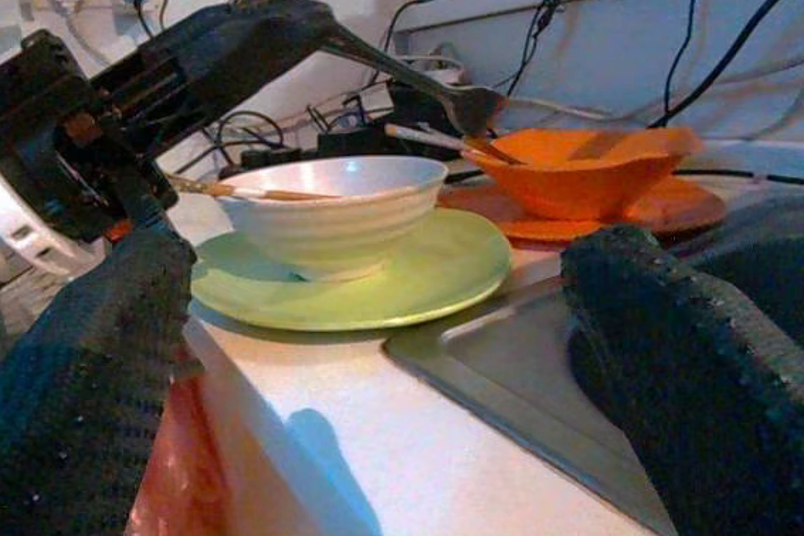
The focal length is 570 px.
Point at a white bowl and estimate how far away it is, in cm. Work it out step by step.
Pixel: (342, 238)
Endpoints: (234, 226), (427, 213)
Apparent size = √((427 − 234)² + (226 − 213)²) = 193 px
Actual size ≈ 11.7 cm
Depth = focal length × actual size ÷ apparent size = 570 × 11.7 ÷ 193 = 34.6 cm
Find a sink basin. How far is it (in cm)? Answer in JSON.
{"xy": [502, 356], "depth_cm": 27.0}
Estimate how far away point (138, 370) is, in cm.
7.5
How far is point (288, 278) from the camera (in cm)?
37.6
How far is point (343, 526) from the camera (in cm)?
20.2
